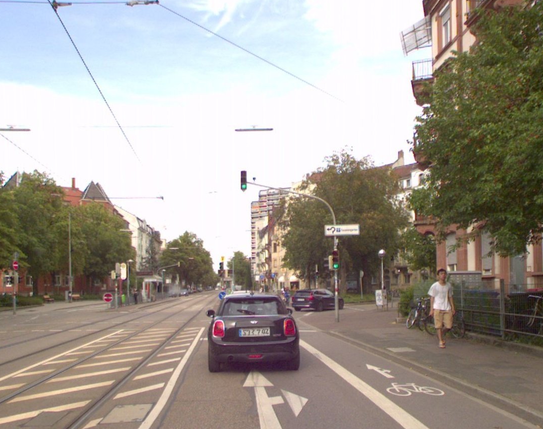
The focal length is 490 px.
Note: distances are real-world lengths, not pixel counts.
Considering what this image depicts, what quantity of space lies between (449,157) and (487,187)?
165 centimetres

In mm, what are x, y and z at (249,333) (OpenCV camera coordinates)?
(-400, 2076, 8377)

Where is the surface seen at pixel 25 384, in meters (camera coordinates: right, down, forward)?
(-4.23, 2.86, 7.90)

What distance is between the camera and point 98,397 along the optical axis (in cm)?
681

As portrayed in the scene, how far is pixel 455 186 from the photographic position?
987 centimetres

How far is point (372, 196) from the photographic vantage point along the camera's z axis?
1738 inches

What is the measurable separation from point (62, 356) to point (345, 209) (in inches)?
1438

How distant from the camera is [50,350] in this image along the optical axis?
12281 millimetres

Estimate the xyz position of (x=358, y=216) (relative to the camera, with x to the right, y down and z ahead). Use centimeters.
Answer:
(745, 32, 4293)

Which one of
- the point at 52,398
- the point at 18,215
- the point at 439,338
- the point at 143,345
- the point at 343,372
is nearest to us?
the point at 52,398

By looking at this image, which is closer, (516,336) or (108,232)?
(516,336)

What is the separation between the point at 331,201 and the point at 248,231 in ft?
53.9

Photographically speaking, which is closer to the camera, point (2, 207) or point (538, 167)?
point (538, 167)

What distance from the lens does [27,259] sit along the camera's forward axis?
162 feet

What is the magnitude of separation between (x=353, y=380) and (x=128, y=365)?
4.70m

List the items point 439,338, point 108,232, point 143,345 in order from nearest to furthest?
point 439,338, point 143,345, point 108,232

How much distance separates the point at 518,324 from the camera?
441 inches

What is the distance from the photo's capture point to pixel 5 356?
36.9 ft

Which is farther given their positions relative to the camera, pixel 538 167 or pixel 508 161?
pixel 508 161

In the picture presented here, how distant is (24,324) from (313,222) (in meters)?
25.0

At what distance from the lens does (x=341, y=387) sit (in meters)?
7.16

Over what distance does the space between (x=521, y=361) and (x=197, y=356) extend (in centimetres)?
642

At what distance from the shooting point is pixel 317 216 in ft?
131
